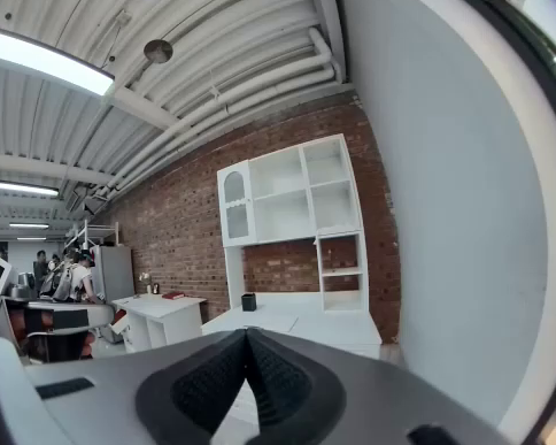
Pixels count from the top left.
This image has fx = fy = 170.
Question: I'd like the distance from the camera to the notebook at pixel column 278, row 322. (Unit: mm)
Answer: 955 millimeters.

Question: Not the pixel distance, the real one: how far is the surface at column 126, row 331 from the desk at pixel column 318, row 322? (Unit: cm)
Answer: 225.5 centimeters.

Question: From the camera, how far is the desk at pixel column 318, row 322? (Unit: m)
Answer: 0.915 meters.

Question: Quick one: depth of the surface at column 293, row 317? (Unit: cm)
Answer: 101.8 centimeters.

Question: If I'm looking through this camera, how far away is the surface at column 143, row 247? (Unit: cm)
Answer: 216.7 centimeters.

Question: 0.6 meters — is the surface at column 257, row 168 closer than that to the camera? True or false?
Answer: False.

